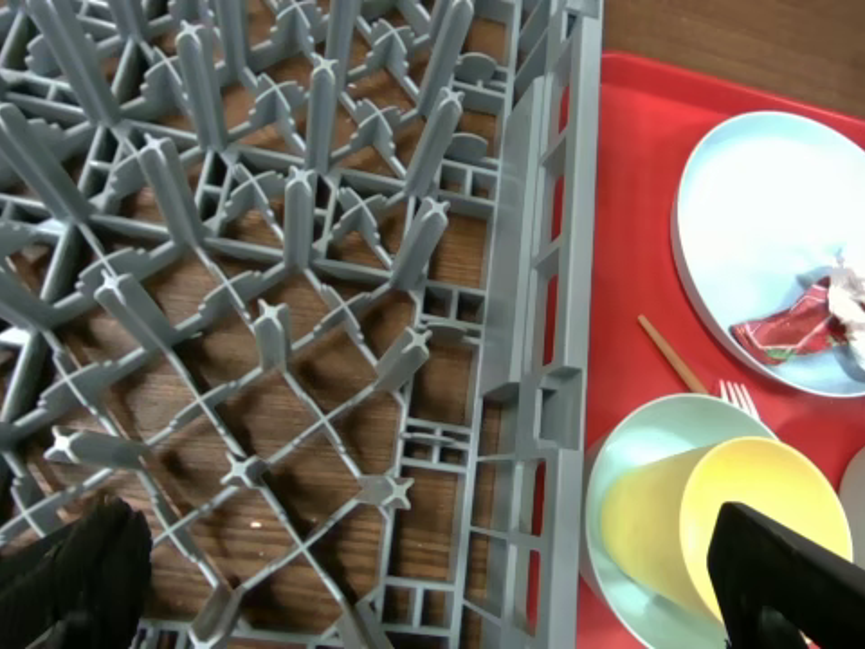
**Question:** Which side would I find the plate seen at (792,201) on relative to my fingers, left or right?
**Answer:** Right, judging by the image.

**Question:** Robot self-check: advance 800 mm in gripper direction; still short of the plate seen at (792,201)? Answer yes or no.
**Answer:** no

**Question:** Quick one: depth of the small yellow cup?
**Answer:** 232 mm or so.

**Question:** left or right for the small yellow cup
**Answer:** Right, I think.

